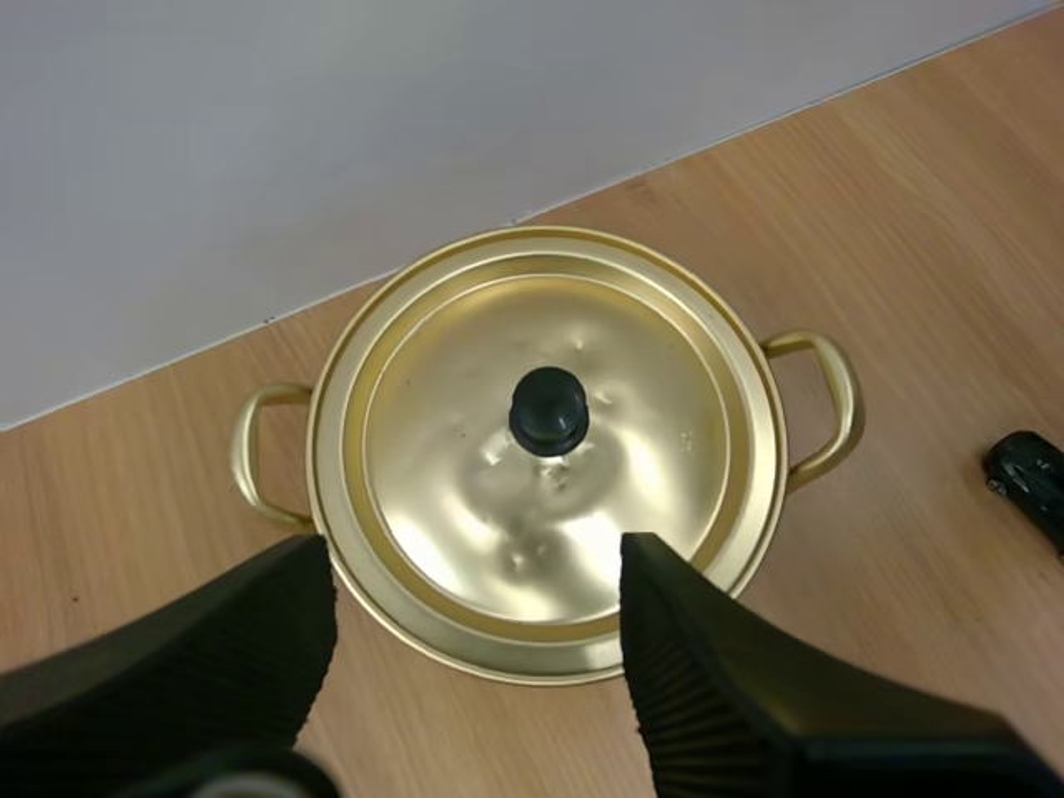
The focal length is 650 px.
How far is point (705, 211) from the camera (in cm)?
35.2
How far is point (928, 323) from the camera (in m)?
0.327
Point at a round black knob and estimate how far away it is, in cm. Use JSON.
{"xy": [549, 411], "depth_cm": 20.6}
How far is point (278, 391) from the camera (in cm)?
23.1
